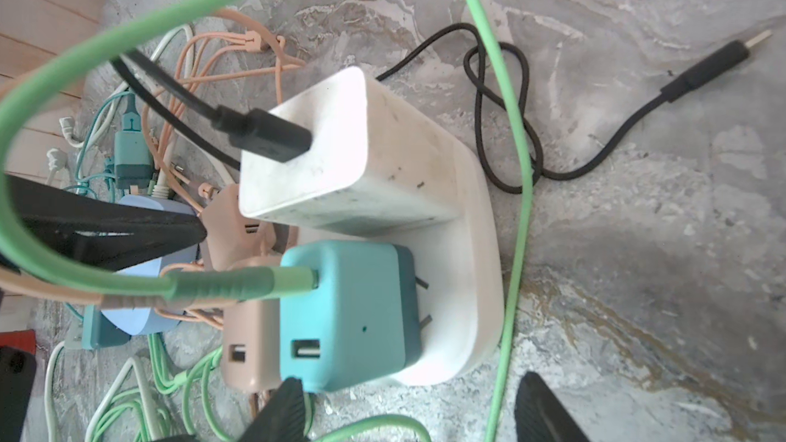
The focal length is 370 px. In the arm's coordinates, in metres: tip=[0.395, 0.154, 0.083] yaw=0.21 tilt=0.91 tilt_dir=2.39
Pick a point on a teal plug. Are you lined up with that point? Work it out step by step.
Teal plug: at (351, 340)
Where the gripper would land if it went straight down: (459, 370)
Offset right in the image ≈ -0.014 m
Offset up in the image ≈ 0.011 m
Image right, in the arm's axes = (cos(yaw), sin(yaw)) = (cos(0.21), sin(0.21)) = (0.978, 0.208)
Image up, in the arm's axes = (-sin(yaw), cos(yaw)) = (-0.208, 0.978)
Move = offset right × image right + offset up × image up = -0.014 × (0.978, 0.208) + 0.011 × (-0.208, 0.978) = (-0.016, 0.008) m
New position = tip + move = (0.395, 0.154) + (-0.016, 0.008) = (0.379, 0.162) m
Distance to move = √((-0.016)² + 0.008²) = 0.018 m
Lined up (within 0.02 m)? 0.018 < 0.02, so yes
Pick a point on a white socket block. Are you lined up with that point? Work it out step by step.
White socket block: at (373, 178)
Where the gripper would land if it went straight down: (459, 370)
Offset right in the image ≈ 0.006 m (measured parallel to the ground, though from here the point appears left of the landing spot)
Offset up in the image ≈ 0.050 m
Image right, in the arm's axes = (cos(yaw), sin(yaw)) = (cos(0.21), sin(0.21)) = (0.978, 0.208)
Image up, in the arm's axes = (-sin(yaw), cos(yaw)) = (-0.208, 0.978)
Move = offset right × image right + offset up × image up = 0.006 × (0.978, 0.208) + 0.050 × (-0.208, 0.978) = (-0.005, 0.050) m
New position = tip + move = (0.395, 0.154) + (-0.005, 0.050) = (0.390, 0.204) m
Distance to move = √((-0.005)² + 0.050²) = 0.050 m
Lined up (within 0.02 m)? 0.050 ≥ 0.02, so no
